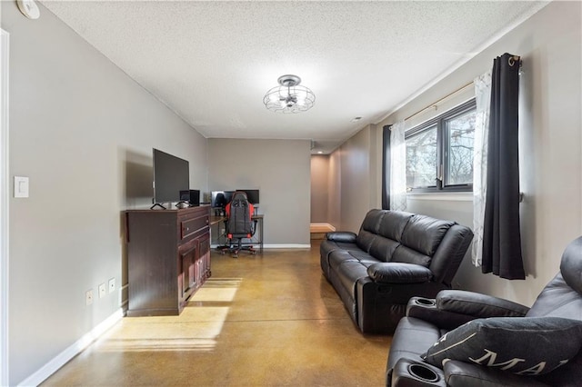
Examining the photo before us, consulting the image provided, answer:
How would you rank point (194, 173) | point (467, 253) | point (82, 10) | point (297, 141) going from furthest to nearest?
point (297, 141)
point (194, 173)
point (467, 253)
point (82, 10)

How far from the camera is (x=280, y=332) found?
2275 millimetres

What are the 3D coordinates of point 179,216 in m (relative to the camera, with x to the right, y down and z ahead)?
(-1.14, 0.24, 2.64)

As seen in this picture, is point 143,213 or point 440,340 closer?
point 440,340

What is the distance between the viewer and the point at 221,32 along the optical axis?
1.95 meters

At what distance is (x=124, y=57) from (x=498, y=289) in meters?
3.82

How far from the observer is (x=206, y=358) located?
1.90 meters

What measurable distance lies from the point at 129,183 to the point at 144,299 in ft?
3.93

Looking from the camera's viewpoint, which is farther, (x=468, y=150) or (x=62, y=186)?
(x=468, y=150)

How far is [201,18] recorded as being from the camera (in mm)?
1803

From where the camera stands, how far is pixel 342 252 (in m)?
3.28

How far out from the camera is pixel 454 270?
2.24 metres

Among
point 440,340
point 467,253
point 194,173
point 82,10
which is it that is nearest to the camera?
point 440,340

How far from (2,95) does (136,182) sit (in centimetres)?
146

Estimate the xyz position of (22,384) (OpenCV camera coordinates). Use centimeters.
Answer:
(-159, 114, 153)

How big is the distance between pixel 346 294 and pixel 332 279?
69cm

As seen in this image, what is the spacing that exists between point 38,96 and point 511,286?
362 cm

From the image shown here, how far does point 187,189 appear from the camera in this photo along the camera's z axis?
12.1 feet

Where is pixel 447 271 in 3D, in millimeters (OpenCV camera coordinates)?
(1341, 665, 2203)

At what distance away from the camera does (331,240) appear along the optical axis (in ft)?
13.0

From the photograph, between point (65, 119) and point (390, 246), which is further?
point (390, 246)

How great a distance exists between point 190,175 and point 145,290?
2486mm

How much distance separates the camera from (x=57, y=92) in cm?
181
